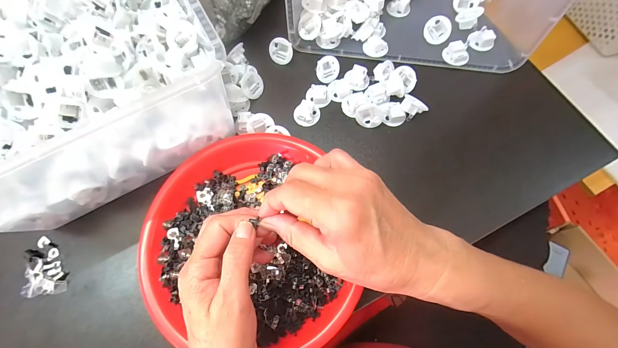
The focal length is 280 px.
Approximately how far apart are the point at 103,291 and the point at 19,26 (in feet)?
0.909

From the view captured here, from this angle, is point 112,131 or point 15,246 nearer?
point 112,131

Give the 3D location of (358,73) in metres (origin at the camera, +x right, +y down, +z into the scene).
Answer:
(0.063, -0.128, 0.352)

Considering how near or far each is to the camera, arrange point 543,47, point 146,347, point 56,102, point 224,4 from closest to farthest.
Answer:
point 56,102, point 146,347, point 224,4, point 543,47

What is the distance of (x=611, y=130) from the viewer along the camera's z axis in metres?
0.577

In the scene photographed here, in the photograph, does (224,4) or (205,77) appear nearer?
(205,77)

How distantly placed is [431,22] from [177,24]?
1.021 ft

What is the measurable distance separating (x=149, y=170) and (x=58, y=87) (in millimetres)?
109

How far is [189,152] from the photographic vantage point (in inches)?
12.32

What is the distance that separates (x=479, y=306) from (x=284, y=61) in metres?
0.344

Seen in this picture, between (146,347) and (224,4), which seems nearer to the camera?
(146,347)

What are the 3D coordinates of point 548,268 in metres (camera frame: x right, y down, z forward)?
(0.546, 0.216, 0.626)

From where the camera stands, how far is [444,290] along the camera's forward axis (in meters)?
0.180

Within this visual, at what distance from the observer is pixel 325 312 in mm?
266

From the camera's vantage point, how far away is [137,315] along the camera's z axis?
292mm

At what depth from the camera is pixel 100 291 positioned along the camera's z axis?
295 millimetres

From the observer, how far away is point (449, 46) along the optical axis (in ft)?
1.167

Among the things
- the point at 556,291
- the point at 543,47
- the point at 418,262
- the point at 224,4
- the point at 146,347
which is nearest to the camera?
the point at 418,262

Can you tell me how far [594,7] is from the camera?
2.046 feet

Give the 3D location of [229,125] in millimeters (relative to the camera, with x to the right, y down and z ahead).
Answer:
(-93, -56, 320)

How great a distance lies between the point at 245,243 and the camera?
203mm

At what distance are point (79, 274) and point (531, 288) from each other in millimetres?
427

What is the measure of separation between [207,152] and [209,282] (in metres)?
0.164
